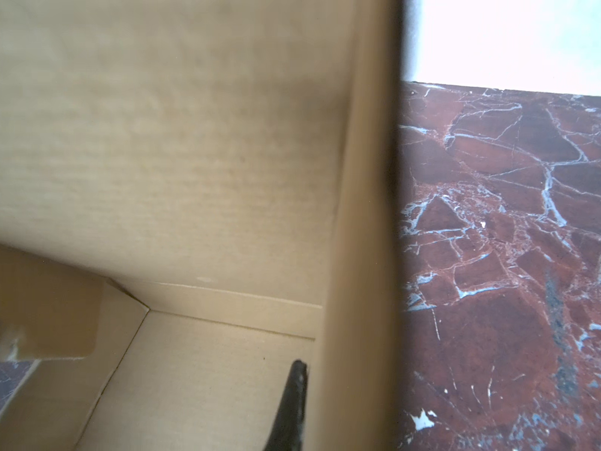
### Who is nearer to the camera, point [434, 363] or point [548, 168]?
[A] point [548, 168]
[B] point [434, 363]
B

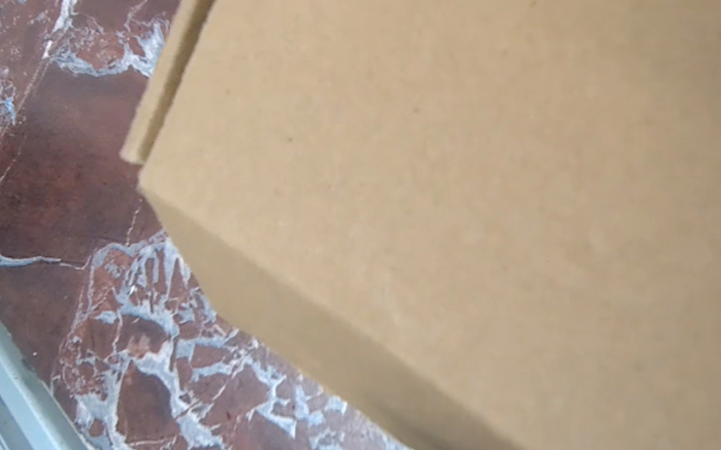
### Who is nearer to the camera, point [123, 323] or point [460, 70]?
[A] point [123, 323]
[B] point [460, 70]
B

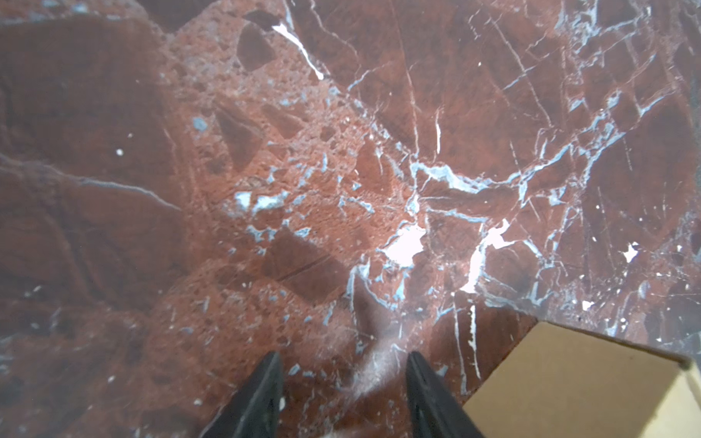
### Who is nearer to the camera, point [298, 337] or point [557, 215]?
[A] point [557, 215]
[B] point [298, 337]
B

